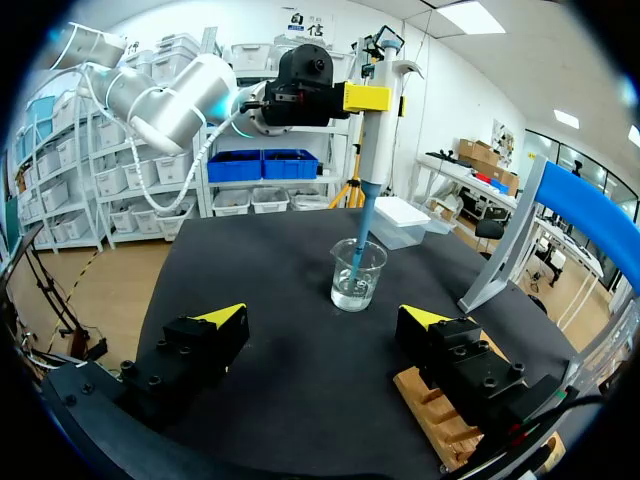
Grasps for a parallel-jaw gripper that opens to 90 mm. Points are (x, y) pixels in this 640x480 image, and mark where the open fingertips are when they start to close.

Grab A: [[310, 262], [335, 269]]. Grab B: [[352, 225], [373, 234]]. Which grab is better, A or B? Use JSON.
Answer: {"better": "B", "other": "finger_hits_object"}

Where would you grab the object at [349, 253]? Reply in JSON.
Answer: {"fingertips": [[350, 222], [379, 229]]}

